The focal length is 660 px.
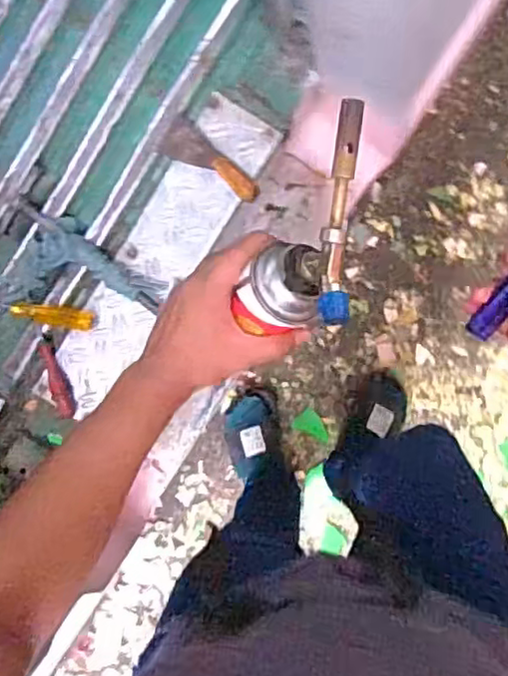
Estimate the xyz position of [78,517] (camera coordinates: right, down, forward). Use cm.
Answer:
(-11.8, 12.1, 44.9)

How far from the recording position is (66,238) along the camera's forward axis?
853mm

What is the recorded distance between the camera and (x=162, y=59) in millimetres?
830

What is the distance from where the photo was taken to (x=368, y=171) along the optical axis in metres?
0.98

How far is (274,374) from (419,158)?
0.52 m

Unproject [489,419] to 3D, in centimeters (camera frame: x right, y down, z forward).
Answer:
(46.5, 16.0, 131.7)

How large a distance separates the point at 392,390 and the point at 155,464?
511 mm

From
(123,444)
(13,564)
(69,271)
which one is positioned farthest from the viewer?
(69,271)

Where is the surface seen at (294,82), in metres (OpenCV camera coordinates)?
(0.050, -0.314, 0.797)

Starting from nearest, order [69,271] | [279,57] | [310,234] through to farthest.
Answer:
[279,57]
[69,271]
[310,234]

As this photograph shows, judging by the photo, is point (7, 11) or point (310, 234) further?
point (310, 234)

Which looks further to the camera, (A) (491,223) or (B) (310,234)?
(A) (491,223)

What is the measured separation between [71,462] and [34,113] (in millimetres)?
580

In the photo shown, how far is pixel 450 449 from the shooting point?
2.814 ft

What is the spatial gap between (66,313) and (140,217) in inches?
6.32

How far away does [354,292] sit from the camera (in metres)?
1.33

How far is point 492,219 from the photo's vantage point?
1286 mm

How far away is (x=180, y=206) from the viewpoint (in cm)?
84.2

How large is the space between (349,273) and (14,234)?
0.69 meters

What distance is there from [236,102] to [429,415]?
0.77 meters

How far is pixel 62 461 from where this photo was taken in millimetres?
460

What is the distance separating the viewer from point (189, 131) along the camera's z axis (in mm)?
833

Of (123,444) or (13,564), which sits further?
(123,444)
